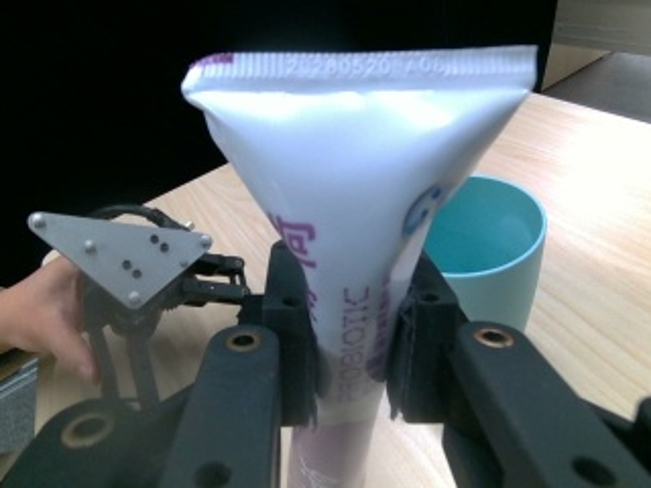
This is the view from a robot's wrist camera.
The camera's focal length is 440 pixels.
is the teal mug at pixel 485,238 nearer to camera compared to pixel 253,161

Nope.

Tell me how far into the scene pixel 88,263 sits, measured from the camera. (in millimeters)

Around 221 mm.

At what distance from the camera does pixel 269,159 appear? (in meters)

Around 0.058 m.

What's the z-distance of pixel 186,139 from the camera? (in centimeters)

Around 81.3 cm.

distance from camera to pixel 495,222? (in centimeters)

Around 27.8 cm.

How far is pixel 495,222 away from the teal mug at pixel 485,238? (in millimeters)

Around 16 mm.

